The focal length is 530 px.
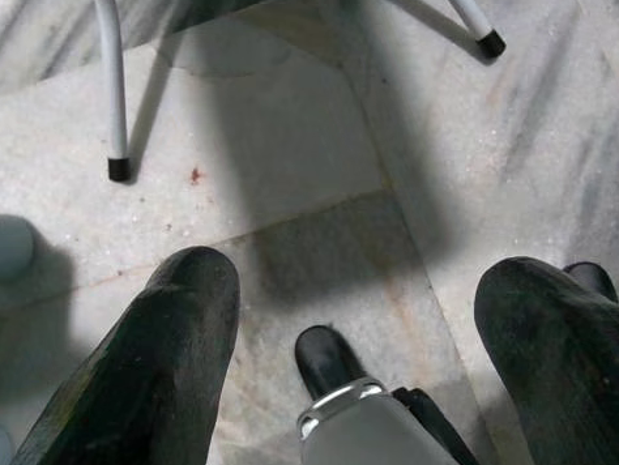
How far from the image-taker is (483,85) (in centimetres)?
66.8

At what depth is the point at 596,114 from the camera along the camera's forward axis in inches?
25.74

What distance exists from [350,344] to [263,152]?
0.266 m

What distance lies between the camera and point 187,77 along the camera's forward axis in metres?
0.703

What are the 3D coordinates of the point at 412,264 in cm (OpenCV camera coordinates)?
(12.7, 4.0, 65.2)

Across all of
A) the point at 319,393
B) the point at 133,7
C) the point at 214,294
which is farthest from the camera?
the point at 133,7

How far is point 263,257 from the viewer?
2.195 ft

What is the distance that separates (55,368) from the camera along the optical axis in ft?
2.227

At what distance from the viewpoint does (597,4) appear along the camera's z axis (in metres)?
0.668

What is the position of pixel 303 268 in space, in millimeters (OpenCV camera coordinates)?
(-7, 45, 663)

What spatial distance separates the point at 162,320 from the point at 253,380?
60.7 cm

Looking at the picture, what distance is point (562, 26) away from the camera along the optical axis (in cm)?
66.9

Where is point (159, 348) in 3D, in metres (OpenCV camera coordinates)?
(-0.019, 0.015, 0.069)

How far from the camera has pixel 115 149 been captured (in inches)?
25.98

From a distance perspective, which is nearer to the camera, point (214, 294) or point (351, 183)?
point (214, 294)

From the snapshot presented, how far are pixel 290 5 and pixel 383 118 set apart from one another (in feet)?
0.648

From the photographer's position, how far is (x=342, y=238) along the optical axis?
663 mm

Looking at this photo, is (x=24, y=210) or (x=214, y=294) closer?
(x=214, y=294)

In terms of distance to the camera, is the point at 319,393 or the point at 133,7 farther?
the point at 133,7

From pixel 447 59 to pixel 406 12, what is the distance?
83mm

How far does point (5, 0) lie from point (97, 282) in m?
0.420

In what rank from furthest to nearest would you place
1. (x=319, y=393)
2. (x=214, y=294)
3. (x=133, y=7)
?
(x=133, y=7)
(x=319, y=393)
(x=214, y=294)

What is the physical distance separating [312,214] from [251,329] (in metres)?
0.163
